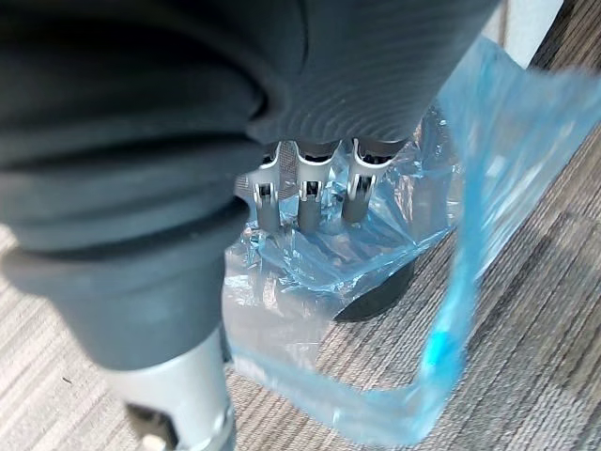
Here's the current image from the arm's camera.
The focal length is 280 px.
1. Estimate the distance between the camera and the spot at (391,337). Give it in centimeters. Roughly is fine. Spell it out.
thirty-four centimetres
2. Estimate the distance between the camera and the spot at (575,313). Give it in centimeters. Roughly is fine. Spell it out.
twenty-nine centimetres
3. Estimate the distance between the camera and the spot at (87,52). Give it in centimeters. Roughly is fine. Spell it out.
four centimetres
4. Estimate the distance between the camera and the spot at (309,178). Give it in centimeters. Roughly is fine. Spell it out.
fifteen centimetres
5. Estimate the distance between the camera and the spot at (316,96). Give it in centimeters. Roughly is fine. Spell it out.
six centimetres
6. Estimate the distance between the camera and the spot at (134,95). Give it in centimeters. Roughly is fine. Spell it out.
four centimetres
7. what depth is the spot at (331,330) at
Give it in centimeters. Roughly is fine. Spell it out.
thirty-seven centimetres
